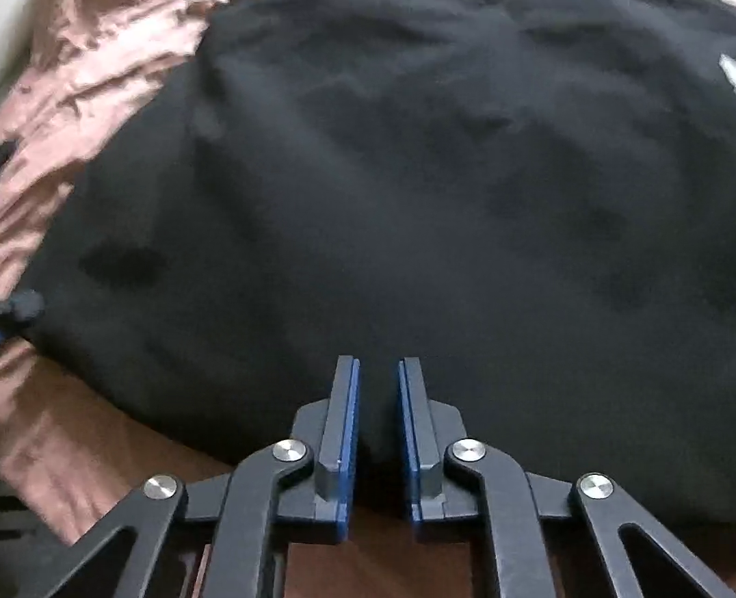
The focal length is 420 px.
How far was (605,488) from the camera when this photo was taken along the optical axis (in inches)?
2.51

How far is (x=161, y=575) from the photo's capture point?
1.99 inches

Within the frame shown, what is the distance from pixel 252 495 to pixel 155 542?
0.062 feet

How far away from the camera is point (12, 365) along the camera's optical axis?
260 mm

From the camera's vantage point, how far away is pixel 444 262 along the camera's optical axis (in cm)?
14.0

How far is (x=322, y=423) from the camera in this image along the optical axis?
3.47 inches

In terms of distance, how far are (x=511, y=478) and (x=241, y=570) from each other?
0.154 ft

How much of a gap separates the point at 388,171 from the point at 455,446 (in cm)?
10.7

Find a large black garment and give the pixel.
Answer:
(483, 224)

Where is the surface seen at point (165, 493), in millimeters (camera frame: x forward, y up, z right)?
(65, -35, -35)

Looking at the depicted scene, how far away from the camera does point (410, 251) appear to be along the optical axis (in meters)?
0.141

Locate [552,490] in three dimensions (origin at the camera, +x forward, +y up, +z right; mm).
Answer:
(70, -37, 34)

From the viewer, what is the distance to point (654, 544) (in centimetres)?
5.0

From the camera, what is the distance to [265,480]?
7.0 centimetres
